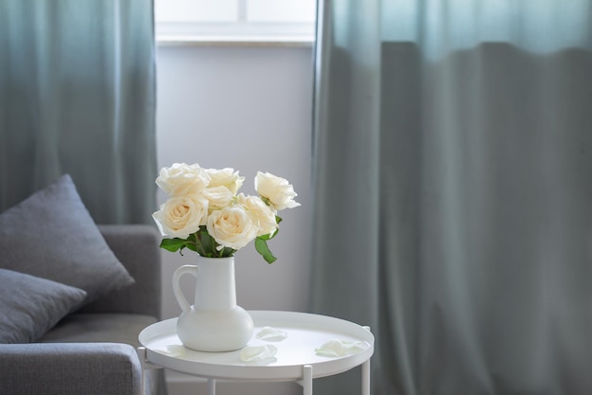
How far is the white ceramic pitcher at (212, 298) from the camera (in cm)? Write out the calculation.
Opposite edges: (212, 258), (212, 352)
Actual size ≈ 17.3 cm
Size in the image = 352 - 258 = 94 px
Focal length ≈ 1330 px
Depth = focal length × actual size / size in the image = 1330 × 17.3 / 94 = 244.8 cm
